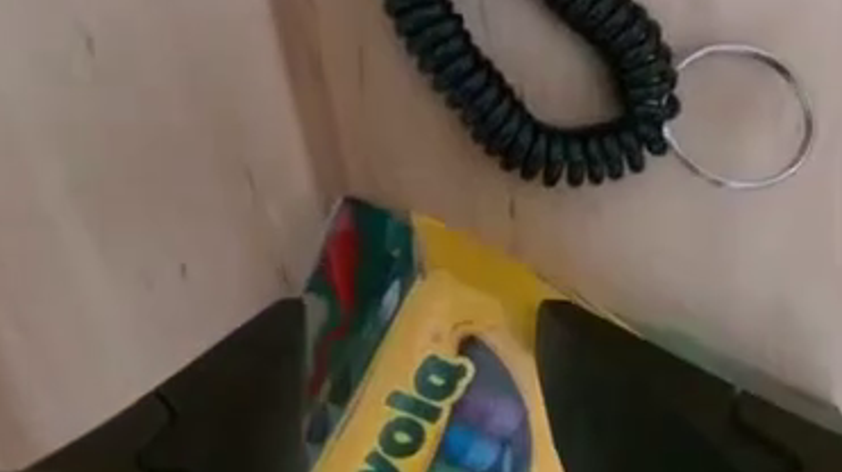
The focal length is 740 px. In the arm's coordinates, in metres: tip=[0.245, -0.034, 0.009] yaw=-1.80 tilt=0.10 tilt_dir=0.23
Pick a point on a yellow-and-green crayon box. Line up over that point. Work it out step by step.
Yellow-and-green crayon box: at (421, 454)
Spot straight below the gripper: (427, 338)
Gap right in the image ≈ -0.001 m
Gap up in the image ≈ -0.019 m
Image right, in the arm's axes = (cos(yaw), sin(yaw)) = (cos(-1.80), sin(-1.80)) = (-0.227, -0.974)
Image up, in the arm's axes = (-sin(yaw), cos(yaw)) = (0.974, -0.227)
Move = gap right · image right + gap up · image up = -0.001 · (-0.227, -0.974) + (-0.019) · (0.974, -0.227) = (-0.018, 0.005) m
New position = tip + move = (0.245, -0.034) + (-0.018, 0.005) = (0.227, -0.029) m
Length of the move = √((-0.018)² + 0.005²) = 0.019 m
Lined up to begin with (within 0.02 m)? 0.019 < 0.02, so yes
